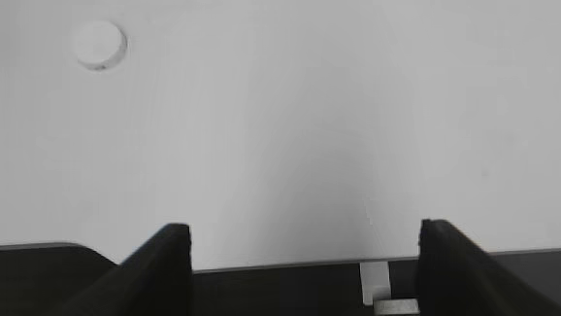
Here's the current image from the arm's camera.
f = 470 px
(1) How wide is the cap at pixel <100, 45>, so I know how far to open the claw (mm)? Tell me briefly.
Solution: 39 millimetres, roughly.
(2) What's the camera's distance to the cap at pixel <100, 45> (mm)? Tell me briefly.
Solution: About 357 millimetres.
